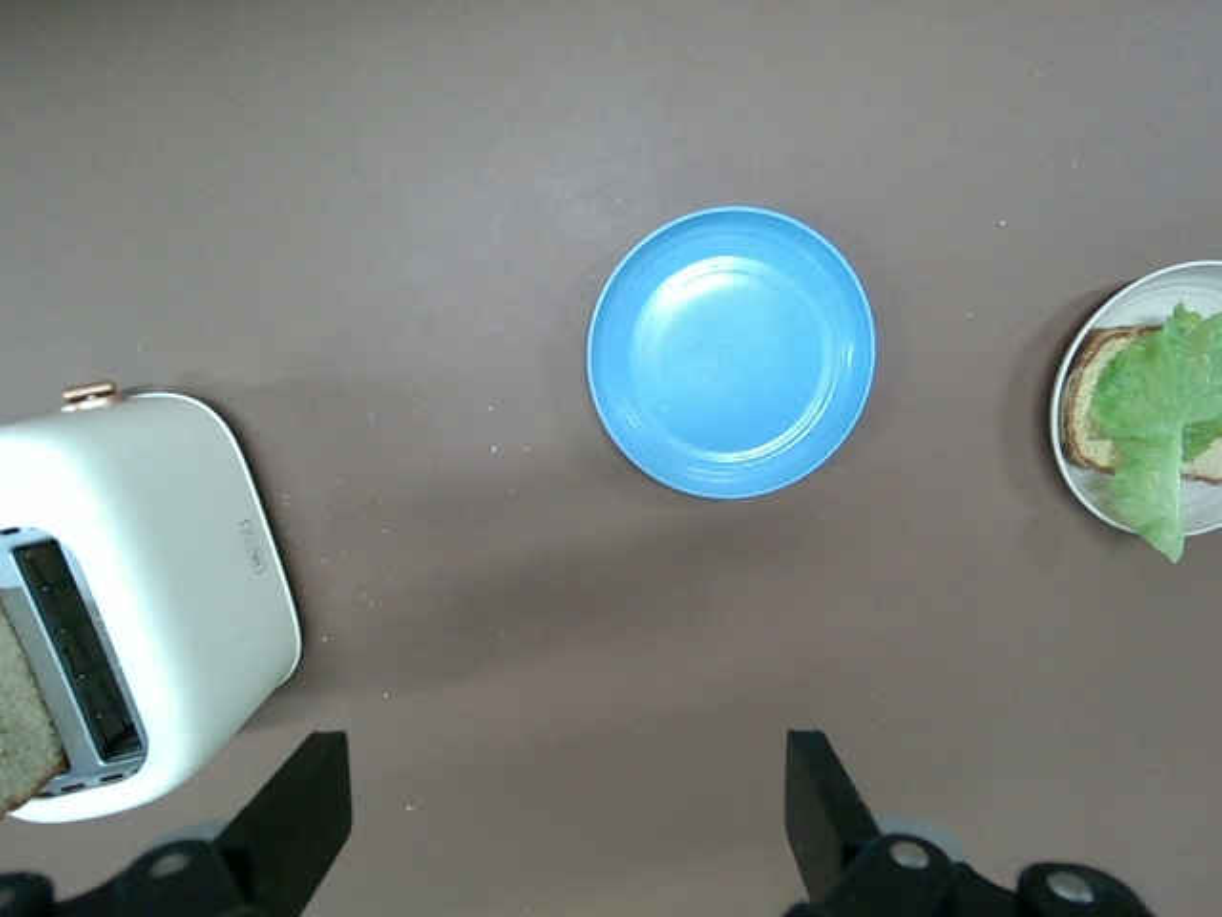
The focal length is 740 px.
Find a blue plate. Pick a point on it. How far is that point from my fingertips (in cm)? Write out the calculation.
Where the fingertips would meet: pixel (570, 746), depth ≈ 16.4 cm
Blue plate: pixel (732, 329), depth ≈ 51.7 cm
Forward = object depth - fingertip depth = 51.7 - 16.4 = 35.3 cm
Right of the fingertips ≈ 9.1 cm
Down from the fingertips ≈ -15.8 cm
Distance = √(forward² + right² + down²) = √(35.3² + 9.1² + (-15.8)²) = 39.7 cm
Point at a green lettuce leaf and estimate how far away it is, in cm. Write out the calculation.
Position in the image: (1156, 402)
Opposite edges: (1122, 519), (1191, 312)
Apparent size = √((1191 - 1122)² + (519 - 312)²) = 218 px
Real size ≈ 14.4 cm
Depth = focal length · real size / apparent size = 740 · 14.4 / 218 = 48.9 cm
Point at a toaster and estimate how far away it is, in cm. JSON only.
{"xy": [146, 597], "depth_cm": 39.4}
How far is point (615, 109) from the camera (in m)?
0.494
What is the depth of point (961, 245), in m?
0.517
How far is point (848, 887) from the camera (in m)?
0.097
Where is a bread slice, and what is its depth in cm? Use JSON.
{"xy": [1089, 449], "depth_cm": 52.3}
